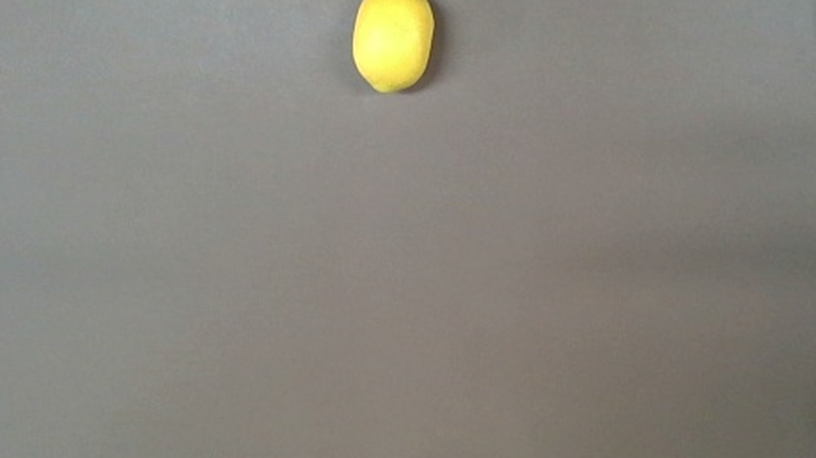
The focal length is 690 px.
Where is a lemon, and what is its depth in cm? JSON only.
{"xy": [391, 34], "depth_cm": 52.7}
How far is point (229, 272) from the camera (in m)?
0.645
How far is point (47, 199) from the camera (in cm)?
63.5
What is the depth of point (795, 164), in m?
0.590
